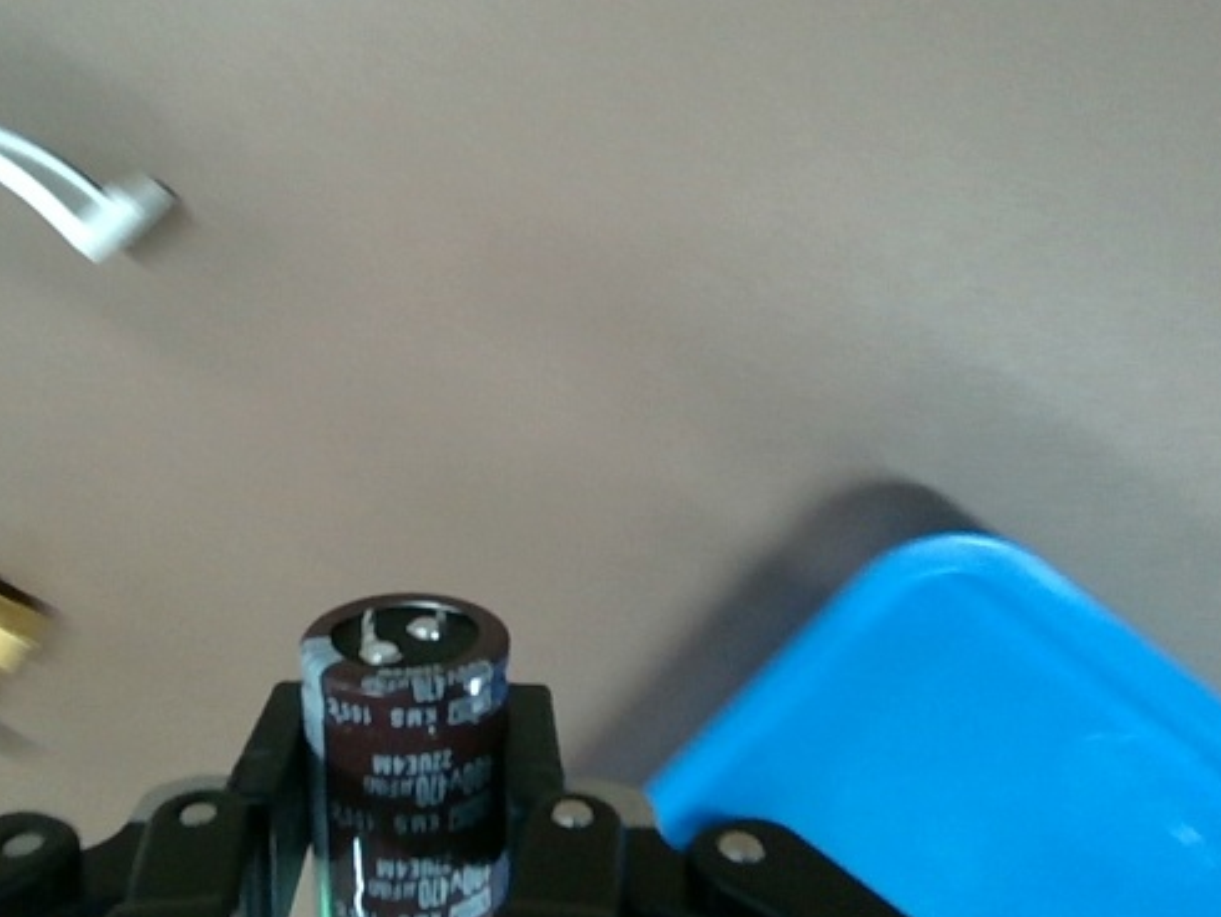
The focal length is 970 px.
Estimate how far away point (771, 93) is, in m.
0.295
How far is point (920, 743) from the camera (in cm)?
35.8
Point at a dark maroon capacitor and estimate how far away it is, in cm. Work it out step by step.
Location: (402, 693)
Edges: (315, 782), (502, 782)
Apparent size = 502 - 315 = 187 px
True size ≈ 2.6 cm
Depth = focal length * true size / apparent size = 970 * 2.6 / 187 = 13.5 cm
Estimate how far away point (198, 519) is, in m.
0.350
